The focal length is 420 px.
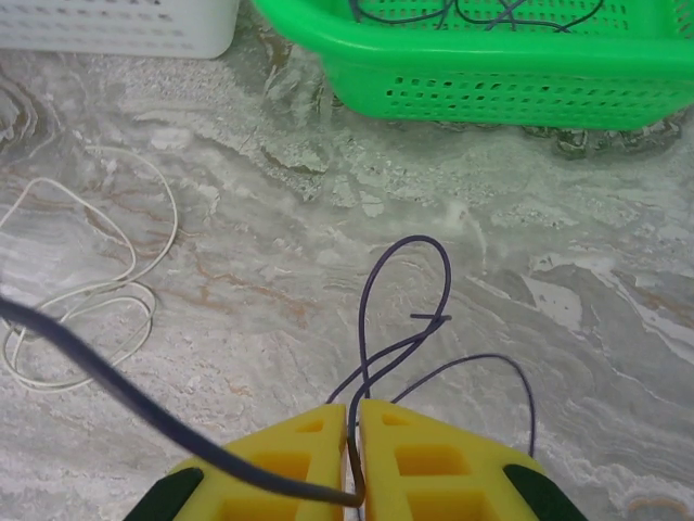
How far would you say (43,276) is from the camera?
8.85 inches

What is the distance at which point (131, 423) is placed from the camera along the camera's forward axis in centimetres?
20.5

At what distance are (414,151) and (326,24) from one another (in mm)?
107

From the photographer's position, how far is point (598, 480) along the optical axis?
0.20 metres

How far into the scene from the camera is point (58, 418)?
206 millimetres

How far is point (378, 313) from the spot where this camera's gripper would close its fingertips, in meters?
0.13

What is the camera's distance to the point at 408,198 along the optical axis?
23.6 centimetres

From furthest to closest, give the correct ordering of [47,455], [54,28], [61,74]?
[61,74] → [54,28] → [47,455]

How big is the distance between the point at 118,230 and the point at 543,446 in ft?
0.81

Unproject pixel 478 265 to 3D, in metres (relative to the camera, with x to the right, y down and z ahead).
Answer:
(0.069, 0.002, 0.225)

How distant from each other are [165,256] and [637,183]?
10.44 inches

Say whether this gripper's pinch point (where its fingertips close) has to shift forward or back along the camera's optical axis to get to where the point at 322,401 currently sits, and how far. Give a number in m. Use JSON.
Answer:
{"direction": "forward", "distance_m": 0.114}

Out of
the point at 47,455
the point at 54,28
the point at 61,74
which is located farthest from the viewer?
the point at 61,74

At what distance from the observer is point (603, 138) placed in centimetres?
24.5

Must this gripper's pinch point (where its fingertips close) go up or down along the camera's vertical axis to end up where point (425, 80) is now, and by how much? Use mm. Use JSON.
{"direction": "up", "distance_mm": 115}

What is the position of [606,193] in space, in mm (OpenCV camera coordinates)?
(145, -38, 236)

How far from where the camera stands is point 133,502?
0.644ft

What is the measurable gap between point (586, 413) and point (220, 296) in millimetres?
192

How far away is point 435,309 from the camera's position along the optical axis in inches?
8.63

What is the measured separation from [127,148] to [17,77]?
0.292ft

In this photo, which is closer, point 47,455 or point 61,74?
point 47,455

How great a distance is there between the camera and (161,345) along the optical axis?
215 mm

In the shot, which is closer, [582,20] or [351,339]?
[351,339]

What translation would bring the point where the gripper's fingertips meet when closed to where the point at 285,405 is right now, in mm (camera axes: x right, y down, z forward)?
(-32, 35, 114)

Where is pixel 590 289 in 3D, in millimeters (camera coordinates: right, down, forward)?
(127, 15, 222)

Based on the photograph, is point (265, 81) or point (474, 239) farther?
point (265, 81)

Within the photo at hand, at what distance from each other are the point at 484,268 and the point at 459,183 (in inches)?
1.97
